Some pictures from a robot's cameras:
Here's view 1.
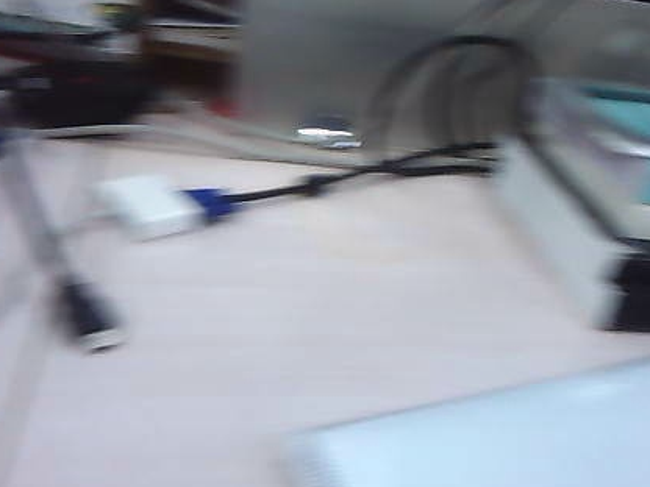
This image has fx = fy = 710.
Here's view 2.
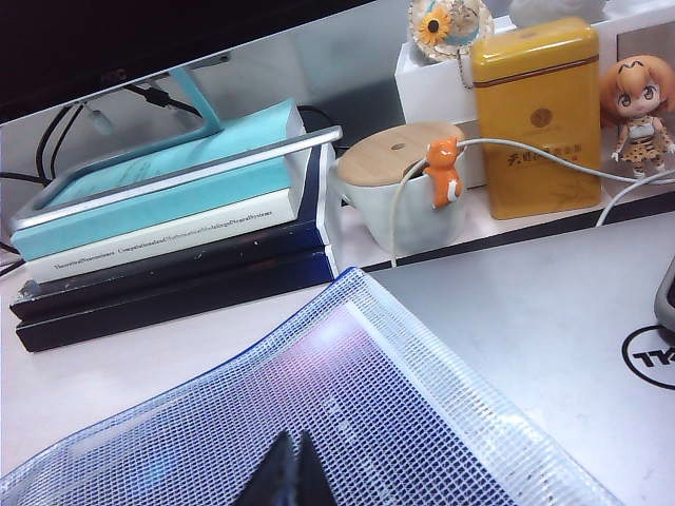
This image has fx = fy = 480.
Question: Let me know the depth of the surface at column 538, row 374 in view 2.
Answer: 24.5 cm

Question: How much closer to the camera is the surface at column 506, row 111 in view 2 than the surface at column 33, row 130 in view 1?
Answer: 20.4 cm

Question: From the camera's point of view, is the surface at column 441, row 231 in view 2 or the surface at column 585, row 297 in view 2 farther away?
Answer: the surface at column 441, row 231 in view 2

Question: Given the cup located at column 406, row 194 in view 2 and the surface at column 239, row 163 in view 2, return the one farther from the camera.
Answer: the surface at column 239, row 163 in view 2

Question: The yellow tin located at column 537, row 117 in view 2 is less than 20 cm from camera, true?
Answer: no

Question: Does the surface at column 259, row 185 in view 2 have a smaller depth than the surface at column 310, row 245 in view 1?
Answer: yes

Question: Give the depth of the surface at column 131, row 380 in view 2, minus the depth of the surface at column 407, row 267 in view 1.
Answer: -10.6 cm

